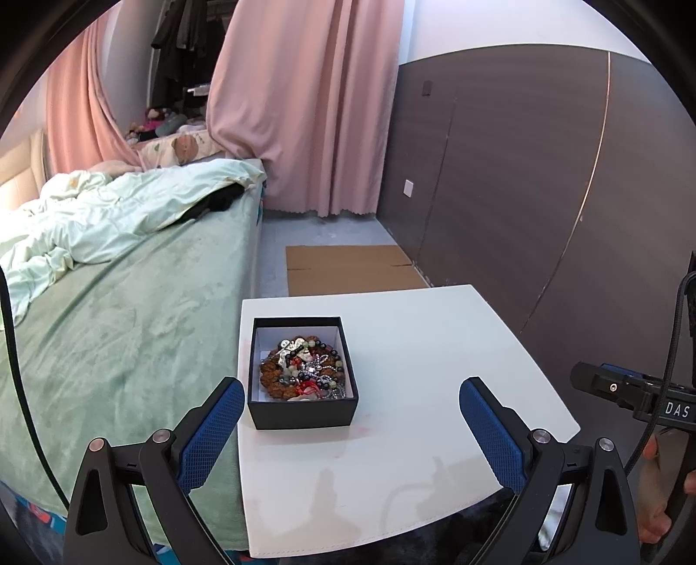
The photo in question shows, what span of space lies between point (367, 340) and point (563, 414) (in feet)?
1.078

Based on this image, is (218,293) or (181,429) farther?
(218,293)

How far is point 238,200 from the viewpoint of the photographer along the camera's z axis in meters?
0.792

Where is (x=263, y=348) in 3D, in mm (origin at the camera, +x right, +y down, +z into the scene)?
(-110, 59, 327)

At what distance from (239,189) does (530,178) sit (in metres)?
0.947

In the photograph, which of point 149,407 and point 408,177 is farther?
point 408,177

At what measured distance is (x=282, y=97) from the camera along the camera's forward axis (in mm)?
1191

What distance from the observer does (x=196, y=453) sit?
2.49 inches

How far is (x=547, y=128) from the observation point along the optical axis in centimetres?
50.8

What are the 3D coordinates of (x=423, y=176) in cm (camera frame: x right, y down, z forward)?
(38.0, -65.6, 124.9)

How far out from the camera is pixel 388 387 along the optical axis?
0.318 meters

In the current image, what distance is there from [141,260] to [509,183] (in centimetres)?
109.2

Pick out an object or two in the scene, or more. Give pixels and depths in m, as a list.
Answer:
- bed (131,326): 0.322 m

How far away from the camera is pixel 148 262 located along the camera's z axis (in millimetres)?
464

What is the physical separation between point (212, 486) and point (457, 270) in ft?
3.639

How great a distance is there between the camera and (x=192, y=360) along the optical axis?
1.010 feet

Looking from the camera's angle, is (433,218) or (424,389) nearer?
(424,389)

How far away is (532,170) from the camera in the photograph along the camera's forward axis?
2.026 ft
